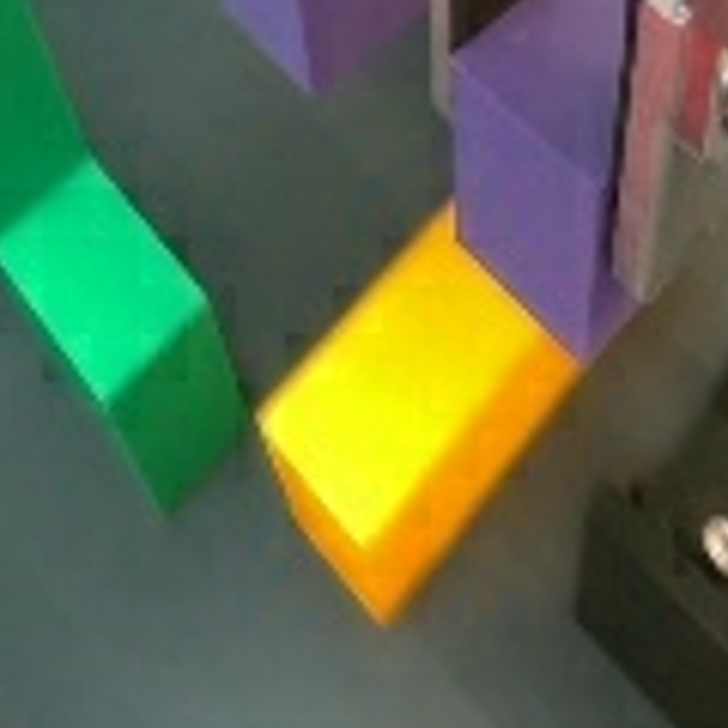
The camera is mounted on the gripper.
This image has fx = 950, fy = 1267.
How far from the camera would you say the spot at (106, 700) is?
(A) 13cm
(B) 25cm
(B)
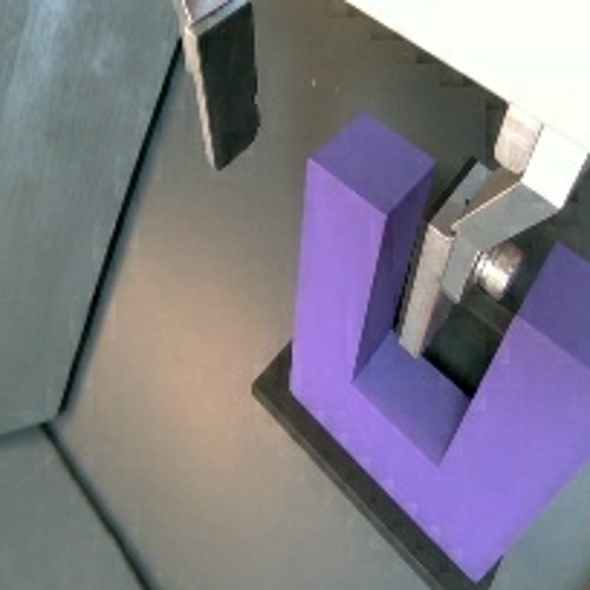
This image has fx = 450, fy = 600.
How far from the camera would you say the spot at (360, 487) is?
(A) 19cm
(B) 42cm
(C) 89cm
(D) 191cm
(A)
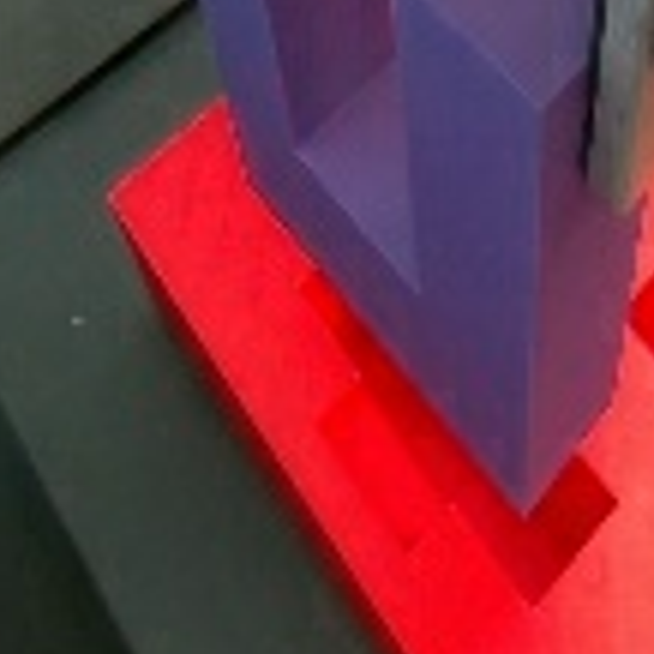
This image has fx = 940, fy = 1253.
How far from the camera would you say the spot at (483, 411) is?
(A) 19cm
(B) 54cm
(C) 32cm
(A)
